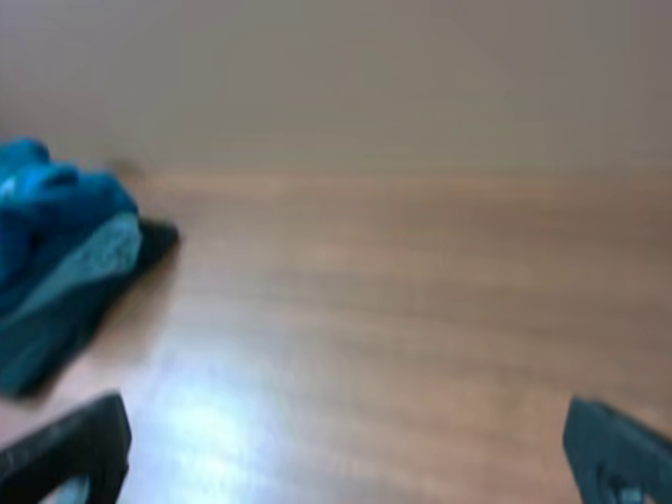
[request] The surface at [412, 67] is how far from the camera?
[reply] 489 millimeters
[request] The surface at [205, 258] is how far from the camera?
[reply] 589 millimeters
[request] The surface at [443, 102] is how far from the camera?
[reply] 509 millimeters
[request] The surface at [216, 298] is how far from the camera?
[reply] 530 millimeters
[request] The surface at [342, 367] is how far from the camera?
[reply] 419 millimeters
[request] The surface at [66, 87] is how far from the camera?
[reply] 697 millimeters
